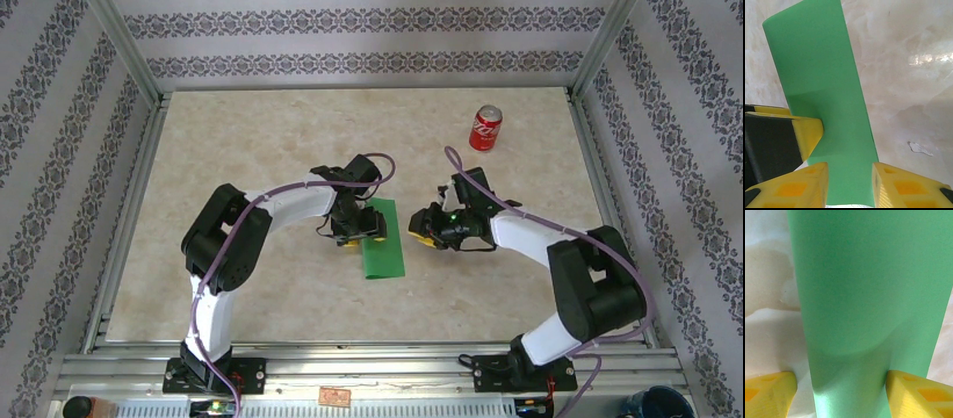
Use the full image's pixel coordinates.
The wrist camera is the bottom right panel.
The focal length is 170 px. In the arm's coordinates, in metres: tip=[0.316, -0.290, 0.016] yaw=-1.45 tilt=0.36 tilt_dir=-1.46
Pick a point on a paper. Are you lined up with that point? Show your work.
Paper: pixel (874, 296)
Spot straight below the gripper: (838, 377)
Offset right in the picture ~ 0.015 m
Offset up in the picture ~ 0.047 m
Picture right, in the arm's axes = (cos(yaw), sin(yaw)) = (cos(-1.45), sin(-1.45)) = (0.121, -0.993)
Picture up, in the arm's axes = (-sin(yaw), cos(yaw)) = (0.993, 0.121)
Move = offset right * picture right + offset up * picture up = 0.015 * (0.121, -0.993) + 0.047 * (0.993, 0.121) = (0.048, -0.009) m
New position = tip + move = (0.316, -0.290) + (0.048, -0.009) = (0.364, -0.299) m
Length of the move = sqrt(0.048**2 + (-0.009)**2) = 0.049 m
Lined up (within 0.02 m)? 0.049 >= 0.02, so no
